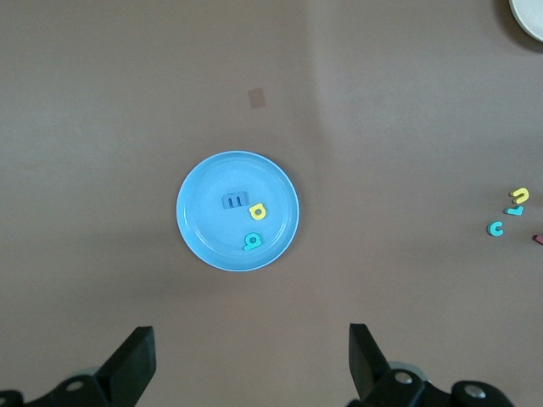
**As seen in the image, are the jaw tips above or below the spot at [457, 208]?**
The jaw tips appear below the spot at [457, 208] in the image.

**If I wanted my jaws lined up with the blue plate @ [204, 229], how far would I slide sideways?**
It's 10.8 centimeters to the left.

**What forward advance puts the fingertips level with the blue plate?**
38.8 centimeters from the fingertips.

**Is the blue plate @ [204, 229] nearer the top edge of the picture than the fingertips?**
Yes.

